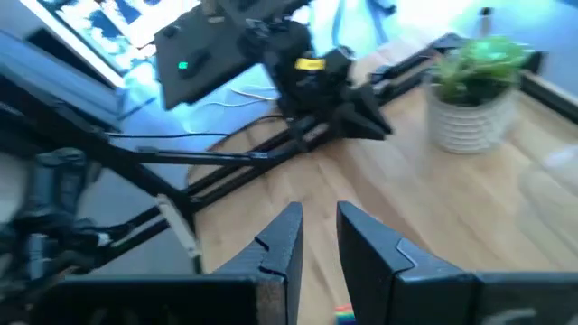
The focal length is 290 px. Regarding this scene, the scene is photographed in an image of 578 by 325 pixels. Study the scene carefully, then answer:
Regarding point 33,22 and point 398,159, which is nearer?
point 398,159

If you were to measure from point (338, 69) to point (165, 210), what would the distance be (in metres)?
0.462

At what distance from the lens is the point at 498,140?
1.686 feet

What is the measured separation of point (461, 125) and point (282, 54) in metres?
0.309

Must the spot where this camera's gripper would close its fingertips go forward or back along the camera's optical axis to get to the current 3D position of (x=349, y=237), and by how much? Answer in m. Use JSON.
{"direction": "back", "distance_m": 0.022}

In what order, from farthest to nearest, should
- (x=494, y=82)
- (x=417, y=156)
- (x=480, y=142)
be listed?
1. (x=417, y=156)
2. (x=480, y=142)
3. (x=494, y=82)

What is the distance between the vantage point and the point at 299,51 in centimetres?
44.2

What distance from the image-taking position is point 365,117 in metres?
0.436

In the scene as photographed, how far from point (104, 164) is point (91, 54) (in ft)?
11.005

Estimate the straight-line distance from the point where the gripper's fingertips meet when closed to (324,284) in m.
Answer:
0.437

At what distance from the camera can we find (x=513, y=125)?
1.741 feet

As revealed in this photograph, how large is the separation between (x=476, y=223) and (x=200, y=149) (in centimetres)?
67.5

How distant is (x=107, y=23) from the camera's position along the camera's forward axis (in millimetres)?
3015

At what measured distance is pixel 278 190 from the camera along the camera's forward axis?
647 mm

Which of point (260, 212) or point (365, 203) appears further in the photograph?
point (260, 212)

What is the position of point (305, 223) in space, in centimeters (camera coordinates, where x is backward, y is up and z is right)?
(-58.0, -11.8, 2.3)

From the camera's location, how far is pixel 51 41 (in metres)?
2.854

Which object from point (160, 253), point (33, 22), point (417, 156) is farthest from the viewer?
point (33, 22)

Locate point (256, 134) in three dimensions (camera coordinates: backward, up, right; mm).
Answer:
(-772, 76, -98)

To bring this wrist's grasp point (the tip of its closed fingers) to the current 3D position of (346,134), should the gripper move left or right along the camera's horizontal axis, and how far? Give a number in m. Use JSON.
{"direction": "right", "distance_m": 0.069}

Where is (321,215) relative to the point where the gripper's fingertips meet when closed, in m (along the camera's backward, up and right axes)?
(-0.467, -0.083, 0.044)

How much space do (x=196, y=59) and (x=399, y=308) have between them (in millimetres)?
1029

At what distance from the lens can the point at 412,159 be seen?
0.571 metres

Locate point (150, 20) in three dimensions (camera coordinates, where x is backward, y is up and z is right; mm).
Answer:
(-3097, 1532, -1537)

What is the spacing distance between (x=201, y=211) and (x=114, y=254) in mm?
251

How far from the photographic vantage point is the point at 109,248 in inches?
28.52

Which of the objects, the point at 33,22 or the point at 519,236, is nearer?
the point at 519,236
